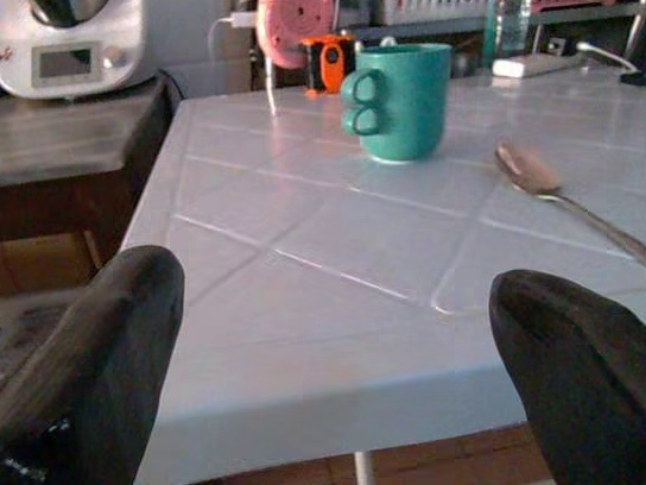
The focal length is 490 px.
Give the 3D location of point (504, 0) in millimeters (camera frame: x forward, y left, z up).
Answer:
(818, -305, 407)

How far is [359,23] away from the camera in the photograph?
0.863 m

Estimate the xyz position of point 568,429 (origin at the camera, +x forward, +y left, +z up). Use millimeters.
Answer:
(76, -38, -29)

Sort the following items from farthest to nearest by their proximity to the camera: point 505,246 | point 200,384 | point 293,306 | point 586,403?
1. point 505,246
2. point 293,306
3. point 200,384
4. point 586,403

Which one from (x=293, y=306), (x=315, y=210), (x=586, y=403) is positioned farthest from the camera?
(x=315, y=210)

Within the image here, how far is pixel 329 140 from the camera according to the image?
0.517 metres

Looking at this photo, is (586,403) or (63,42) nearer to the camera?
(586,403)

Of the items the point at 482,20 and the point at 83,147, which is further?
the point at 482,20

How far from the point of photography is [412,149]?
1.372ft

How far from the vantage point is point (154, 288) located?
0.084m

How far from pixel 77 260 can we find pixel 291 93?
0.650m

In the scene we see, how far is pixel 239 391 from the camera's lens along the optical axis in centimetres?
19.2

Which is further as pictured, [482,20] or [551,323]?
[482,20]

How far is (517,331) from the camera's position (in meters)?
0.093

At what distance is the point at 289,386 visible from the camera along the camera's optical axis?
7.62 inches

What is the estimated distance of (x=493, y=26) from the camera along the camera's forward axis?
0.841 m

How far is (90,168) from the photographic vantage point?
0.536 meters

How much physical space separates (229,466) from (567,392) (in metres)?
0.157

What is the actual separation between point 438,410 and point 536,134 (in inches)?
14.98

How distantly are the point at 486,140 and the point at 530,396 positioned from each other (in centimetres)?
43.0

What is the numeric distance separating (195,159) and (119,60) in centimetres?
48.7

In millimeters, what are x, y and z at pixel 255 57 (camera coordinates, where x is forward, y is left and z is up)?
(901, 127, 348)

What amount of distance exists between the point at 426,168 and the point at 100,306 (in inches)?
14.69
